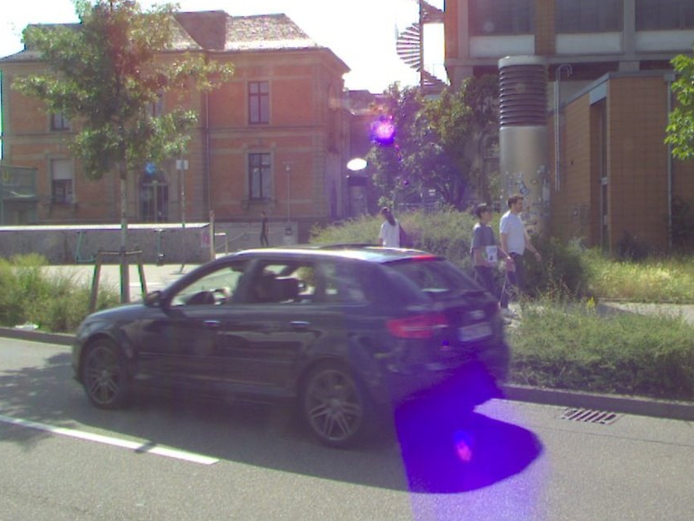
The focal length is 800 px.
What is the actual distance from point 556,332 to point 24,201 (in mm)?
38561

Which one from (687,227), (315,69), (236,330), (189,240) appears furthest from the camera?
(315,69)

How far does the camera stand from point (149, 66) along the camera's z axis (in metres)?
12.1

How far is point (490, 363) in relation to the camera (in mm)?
5743

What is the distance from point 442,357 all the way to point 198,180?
43045 millimetres

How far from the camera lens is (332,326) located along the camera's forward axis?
19.4 feet

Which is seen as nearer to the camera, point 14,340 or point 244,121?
point 14,340

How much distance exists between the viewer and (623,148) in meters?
20.7

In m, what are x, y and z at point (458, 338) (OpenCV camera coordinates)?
(0.78, 0.52, 5.56)

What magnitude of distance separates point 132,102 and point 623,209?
45.1 ft

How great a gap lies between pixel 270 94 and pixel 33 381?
39.7m

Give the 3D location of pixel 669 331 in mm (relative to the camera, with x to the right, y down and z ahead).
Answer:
(3008, 637, 7253)

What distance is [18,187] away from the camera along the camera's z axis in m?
41.5

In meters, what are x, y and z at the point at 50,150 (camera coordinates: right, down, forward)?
(-17.84, -6.45, 49.80)

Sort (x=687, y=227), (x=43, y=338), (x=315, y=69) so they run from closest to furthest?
(x=43, y=338)
(x=687, y=227)
(x=315, y=69)

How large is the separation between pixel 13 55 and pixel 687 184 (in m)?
42.8

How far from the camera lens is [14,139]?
165 ft

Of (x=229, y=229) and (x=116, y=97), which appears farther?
(x=229, y=229)

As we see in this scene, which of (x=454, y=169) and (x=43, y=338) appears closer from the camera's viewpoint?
(x=43, y=338)

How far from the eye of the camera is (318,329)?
19.6 ft

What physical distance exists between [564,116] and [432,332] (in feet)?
76.9

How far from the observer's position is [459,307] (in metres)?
5.59

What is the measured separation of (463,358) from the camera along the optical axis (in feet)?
18.3
